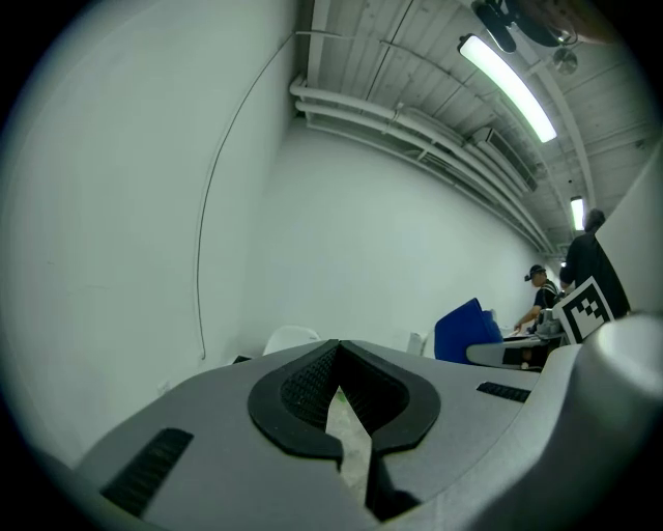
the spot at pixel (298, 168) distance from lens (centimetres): 136.9
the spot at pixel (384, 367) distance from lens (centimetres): 7.0
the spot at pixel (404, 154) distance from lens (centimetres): 145.8
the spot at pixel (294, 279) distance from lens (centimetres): 137.7
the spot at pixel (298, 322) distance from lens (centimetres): 138.4
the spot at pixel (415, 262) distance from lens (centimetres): 153.1
